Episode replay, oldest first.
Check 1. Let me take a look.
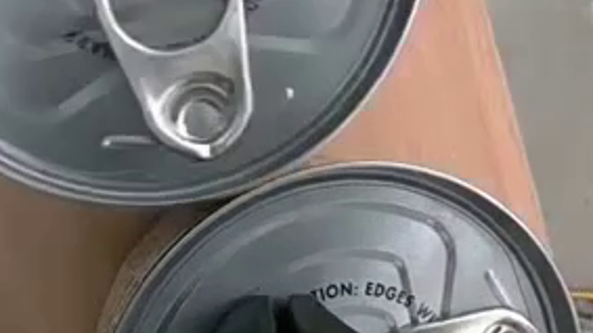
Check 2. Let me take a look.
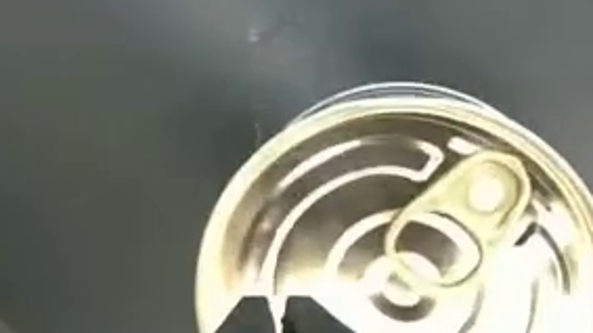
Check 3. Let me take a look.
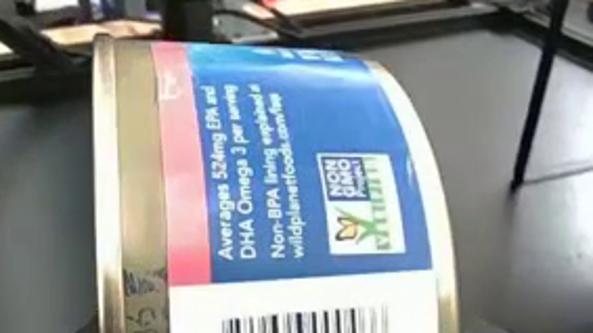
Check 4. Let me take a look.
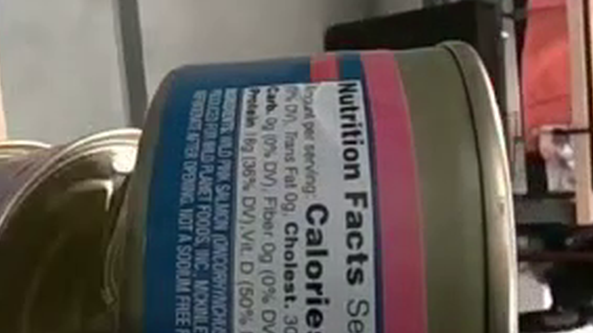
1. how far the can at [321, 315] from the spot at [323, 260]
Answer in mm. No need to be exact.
6
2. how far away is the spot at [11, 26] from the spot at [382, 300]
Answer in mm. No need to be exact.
1424
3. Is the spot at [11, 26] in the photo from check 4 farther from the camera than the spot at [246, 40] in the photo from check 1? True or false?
true
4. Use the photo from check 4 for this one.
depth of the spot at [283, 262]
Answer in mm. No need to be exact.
78
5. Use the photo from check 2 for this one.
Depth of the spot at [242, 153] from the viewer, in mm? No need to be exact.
214
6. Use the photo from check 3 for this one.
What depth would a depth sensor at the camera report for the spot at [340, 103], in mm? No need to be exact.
96
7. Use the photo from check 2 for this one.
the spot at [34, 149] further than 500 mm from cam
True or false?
false
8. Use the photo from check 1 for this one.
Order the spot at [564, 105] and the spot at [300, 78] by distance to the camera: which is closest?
spot at [300, 78]
